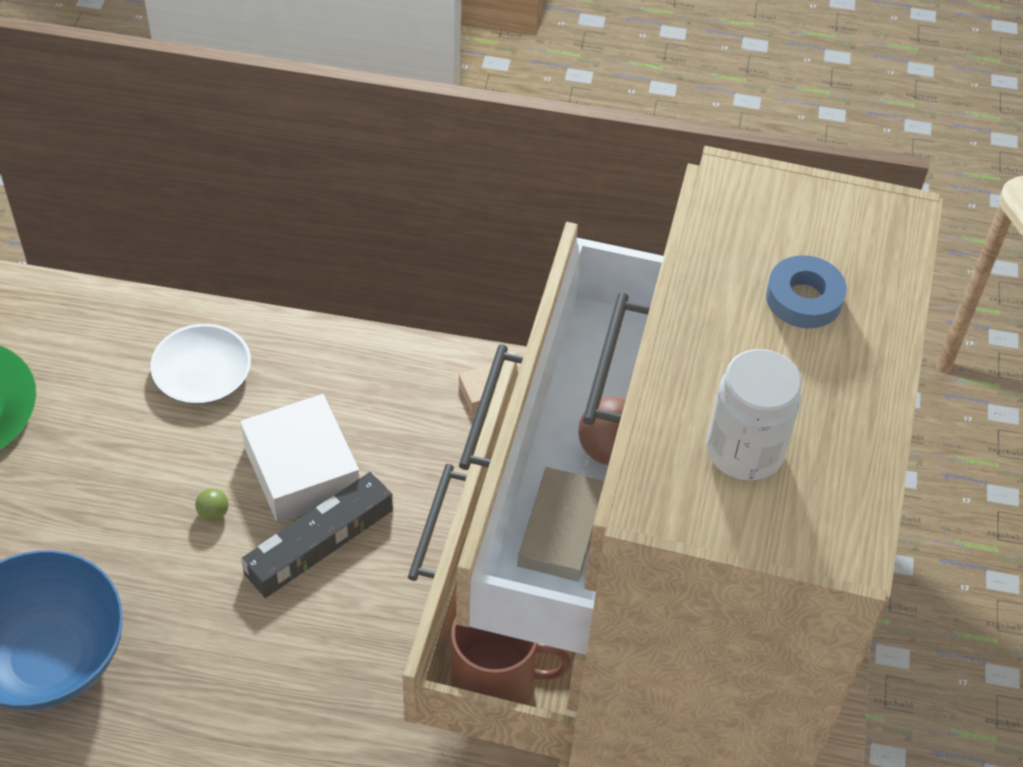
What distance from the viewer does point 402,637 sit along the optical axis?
192.4cm

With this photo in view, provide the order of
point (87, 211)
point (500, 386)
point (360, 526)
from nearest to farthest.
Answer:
point (500, 386), point (360, 526), point (87, 211)

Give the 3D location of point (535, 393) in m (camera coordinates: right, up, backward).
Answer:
(0.023, -0.009, -1.587)

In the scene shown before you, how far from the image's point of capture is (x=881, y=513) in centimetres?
134.5

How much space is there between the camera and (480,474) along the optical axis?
5.888ft

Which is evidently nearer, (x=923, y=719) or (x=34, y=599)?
(x=34, y=599)

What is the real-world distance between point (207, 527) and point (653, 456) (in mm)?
802

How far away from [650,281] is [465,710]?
0.47 meters

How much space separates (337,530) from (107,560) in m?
0.27

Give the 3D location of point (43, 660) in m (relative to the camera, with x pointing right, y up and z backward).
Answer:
(-0.527, -0.312, -1.886)

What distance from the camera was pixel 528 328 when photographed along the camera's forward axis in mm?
2583

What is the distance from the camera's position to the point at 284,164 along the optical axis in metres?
2.39

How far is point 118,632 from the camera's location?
73.03 inches

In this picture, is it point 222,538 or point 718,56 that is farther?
point 718,56

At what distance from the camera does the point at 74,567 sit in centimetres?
190.0

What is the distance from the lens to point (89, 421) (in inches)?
82.21

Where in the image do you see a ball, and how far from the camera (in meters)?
[211,504], 1.978 meters

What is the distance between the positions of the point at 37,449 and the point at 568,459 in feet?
2.51
